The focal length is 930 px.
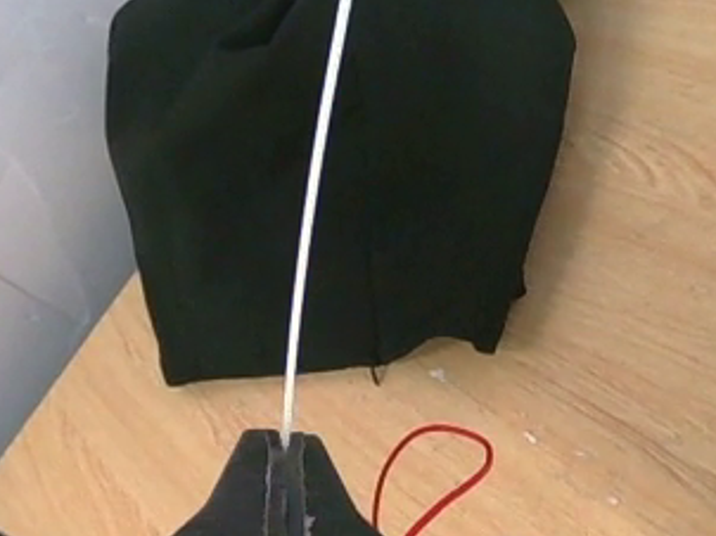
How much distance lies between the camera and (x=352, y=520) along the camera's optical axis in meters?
0.102

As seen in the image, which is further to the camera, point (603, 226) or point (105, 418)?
point (105, 418)

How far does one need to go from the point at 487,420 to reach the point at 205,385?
8.18 inches

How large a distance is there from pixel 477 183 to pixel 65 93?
34.3 centimetres

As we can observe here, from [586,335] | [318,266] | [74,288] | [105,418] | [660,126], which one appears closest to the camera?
[586,335]

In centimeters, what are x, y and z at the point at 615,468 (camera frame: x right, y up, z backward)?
(11.5, -9.0, -41.7)

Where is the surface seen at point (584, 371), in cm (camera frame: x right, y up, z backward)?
(10.8, -5.0, -44.9)

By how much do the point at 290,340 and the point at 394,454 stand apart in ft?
0.296

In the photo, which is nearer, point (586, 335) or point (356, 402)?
point (586, 335)

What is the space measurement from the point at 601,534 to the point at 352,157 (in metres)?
0.234

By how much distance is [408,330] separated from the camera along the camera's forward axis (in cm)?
49.9

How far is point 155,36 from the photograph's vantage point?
0.565 m

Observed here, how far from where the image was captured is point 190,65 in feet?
1.763

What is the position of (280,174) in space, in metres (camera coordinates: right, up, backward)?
(-0.044, 0.052, -0.525)

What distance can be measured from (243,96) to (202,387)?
0.638ft

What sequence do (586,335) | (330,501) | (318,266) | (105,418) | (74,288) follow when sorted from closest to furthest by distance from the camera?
(330,501) → (586,335) → (318,266) → (105,418) → (74,288)

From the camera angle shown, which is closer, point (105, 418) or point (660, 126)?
point (660, 126)

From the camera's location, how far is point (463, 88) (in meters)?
0.498

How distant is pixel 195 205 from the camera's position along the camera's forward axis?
536 mm

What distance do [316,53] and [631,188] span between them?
0.582ft

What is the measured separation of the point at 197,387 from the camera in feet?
1.956

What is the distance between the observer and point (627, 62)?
0.525m

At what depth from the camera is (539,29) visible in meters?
0.499
